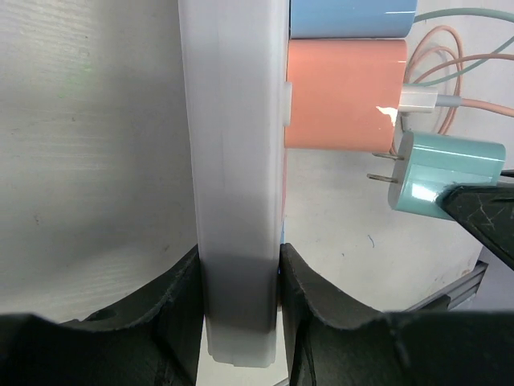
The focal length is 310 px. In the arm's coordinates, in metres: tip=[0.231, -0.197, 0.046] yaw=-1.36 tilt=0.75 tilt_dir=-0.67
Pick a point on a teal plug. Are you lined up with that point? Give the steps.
Teal plug: at (434, 162)
Going straight down, the gripper lands at: (204, 215)
Error right in the image ≈ 0.085 m
Error up in the image ≈ 0.037 m
Image right, in the arm's axes = (cos(yaw), sin(yaw)) = (cos(-1.36), sin(-1.36)) = (0.209, -0.978)
Image up, in the arm's axes = (-sin(yaw), cos(yaw)) = (0.978, 0.209)
Move = error right × image right + error up × image up = 0.085 × (0.209, -0.978) + 0.037 × (0.978, 0.209) = (0.054, -0.075) m
Goal = tip + move = (0.231, -0.197) + (0.054, -0.075) = (0.285, -0.272) m
Distance to move = √(0.054² + (-0.075)²) = 0.092 m
Lined up (within 0.02 m)? 0.092 ≥ 0.02, so no
